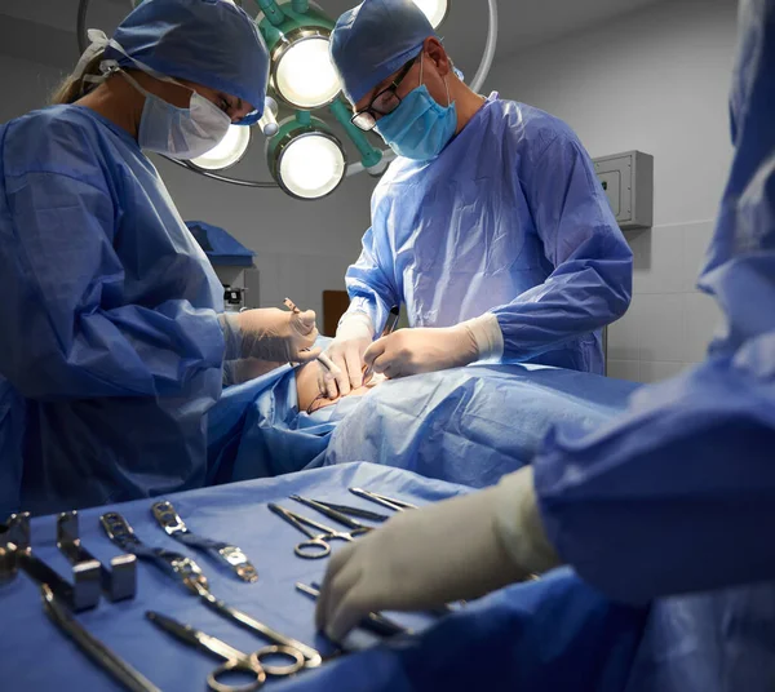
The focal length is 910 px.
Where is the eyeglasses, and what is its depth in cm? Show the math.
Position in the image: (381, 102)
Edges: (359, 128), (416, 58)
Size in pixels = sqrt((416 - 359)**2 + (128 - 58)**2) = 90 px
True size ~ 15.0 cm
Depth = focal length * true size / size in pixels = 910 * 15.0 / 90 = 151.7 cm
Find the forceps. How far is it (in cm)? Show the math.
Position in the image: (314, 539)
Edges: (269, 509), (351, 541)
Size in pixels = sqrt((351 - 269)**2 + (541 - 509)**2) = 88 px
True size ~ 8.7 cm
Depth = focal length * true size / size in pixels = 910 * 8.7 / 88 = 90.0 cm
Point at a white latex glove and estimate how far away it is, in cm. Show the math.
Position in the image: (437, 555)
Edges: (318, 602), (537, 517)
Size in pixels = sqrt((537 - 318)**2 + (602 - 517)**2) = 235 px
True size ~ 18.4 cm
Depth = focal length * true size / size in pixels = 910 * 18.4 / 235 = 71.3 cm
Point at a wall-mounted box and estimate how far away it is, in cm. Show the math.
Position in the image: (629, 187)
Edges: (619, 154), (640, 227)
Size in pixels = sqrt((640 - 619)**2 + (227 - 154)**2) = 76 px
True size ~ 20.5 cm
Depth = focal length * true size / size in pixels = 910 * 20.5 / 76 = 245.5 cm
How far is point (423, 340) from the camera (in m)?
1.329
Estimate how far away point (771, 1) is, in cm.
67.0
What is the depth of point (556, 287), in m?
1.310
